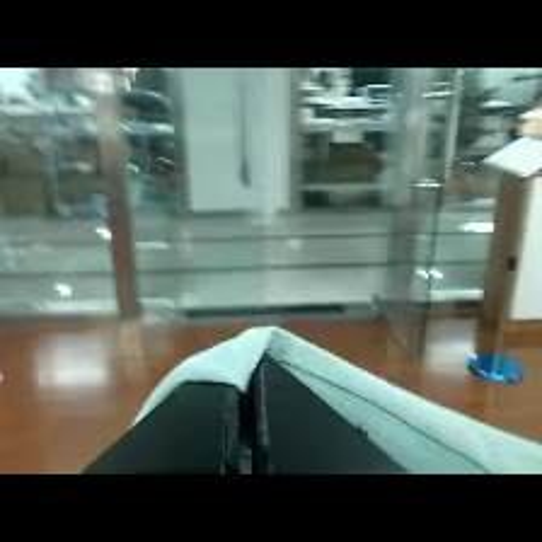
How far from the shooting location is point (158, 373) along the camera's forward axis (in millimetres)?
1334
